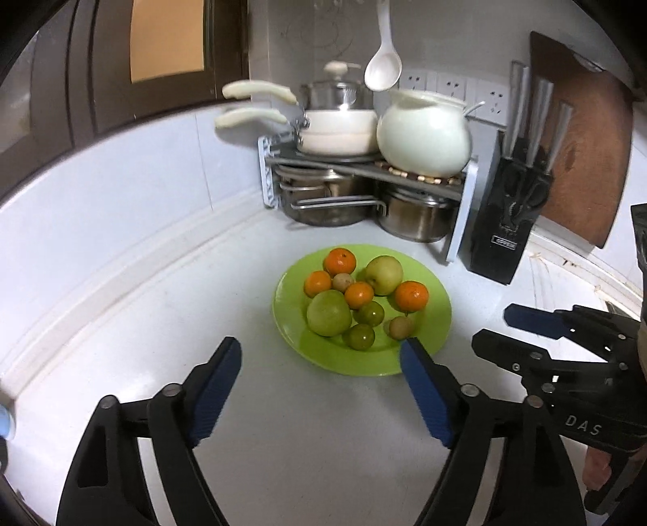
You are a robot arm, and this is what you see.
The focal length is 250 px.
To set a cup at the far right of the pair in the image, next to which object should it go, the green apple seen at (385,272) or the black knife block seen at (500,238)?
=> the black knife block
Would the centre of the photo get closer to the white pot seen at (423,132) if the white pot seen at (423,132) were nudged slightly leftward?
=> yes
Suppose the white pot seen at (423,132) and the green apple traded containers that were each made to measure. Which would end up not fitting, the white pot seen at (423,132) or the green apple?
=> the white pot
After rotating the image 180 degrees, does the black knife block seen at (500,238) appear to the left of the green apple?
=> yes
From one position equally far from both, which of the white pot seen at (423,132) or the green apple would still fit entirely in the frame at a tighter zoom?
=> the green apple
